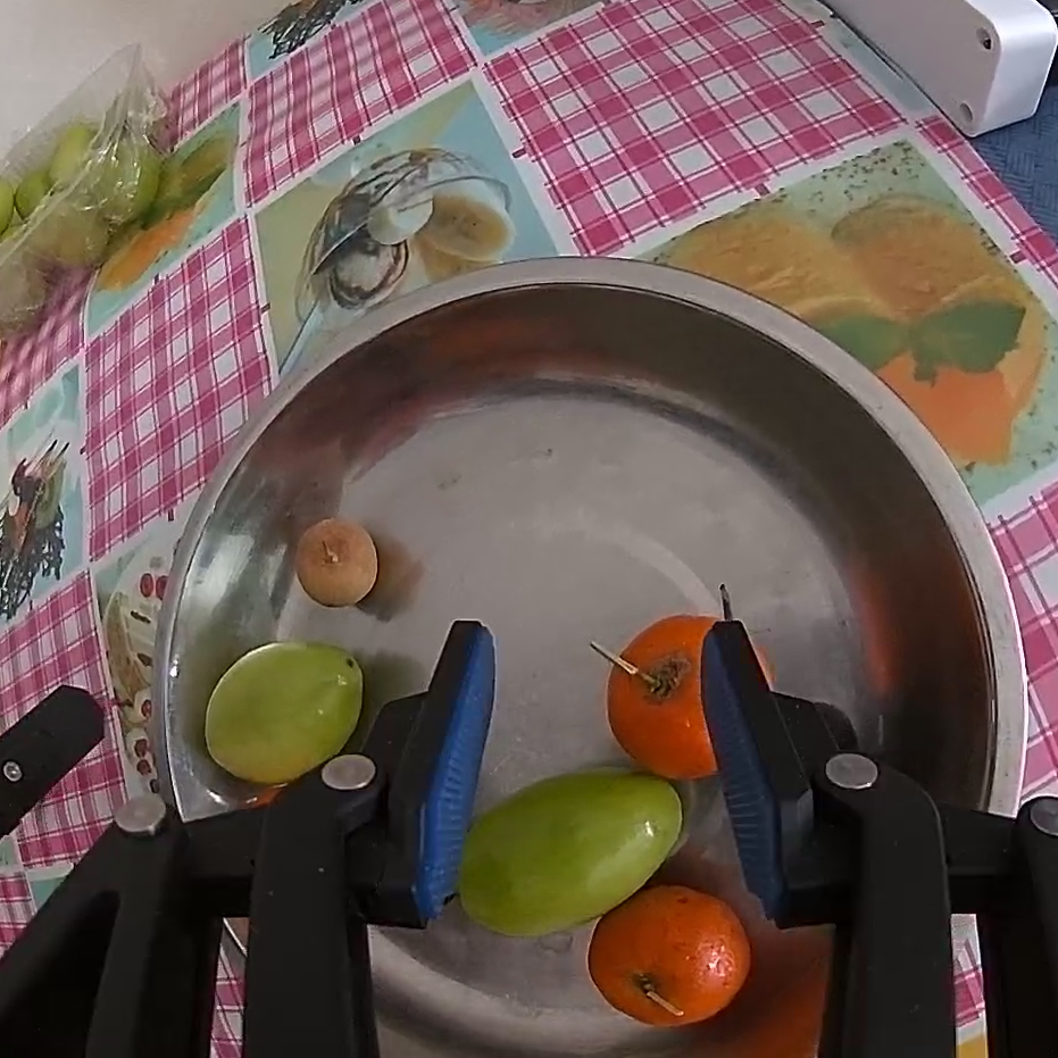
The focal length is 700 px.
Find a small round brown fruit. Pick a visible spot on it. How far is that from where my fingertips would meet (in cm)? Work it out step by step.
Where the fingertips would meet: at (596, 655), depth ≈ 12.9 cm
Small round brown fruit: at (336, 560), depth ≈ 18.6 cm
Forward = object depth − fingertip depth = 18.6 − 12.9 = 5.7 cm
Right of the fingertips ≈ -7.3 cm
Down from the fingertips ≈ -0.9 cm
Total distance = √(forward² + right² + down²) = √(5.7² + (-7.3)² + (-0.9)²) = 9.3 cm
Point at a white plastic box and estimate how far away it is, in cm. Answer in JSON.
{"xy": [931, 7], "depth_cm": 17.1}
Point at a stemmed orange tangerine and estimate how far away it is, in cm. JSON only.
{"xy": [664, 711], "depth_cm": 13.8}
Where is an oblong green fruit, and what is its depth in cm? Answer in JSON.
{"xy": [569, 850], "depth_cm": 13.5}
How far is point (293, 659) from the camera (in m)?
0.172
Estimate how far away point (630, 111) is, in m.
0.231
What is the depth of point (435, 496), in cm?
20.5
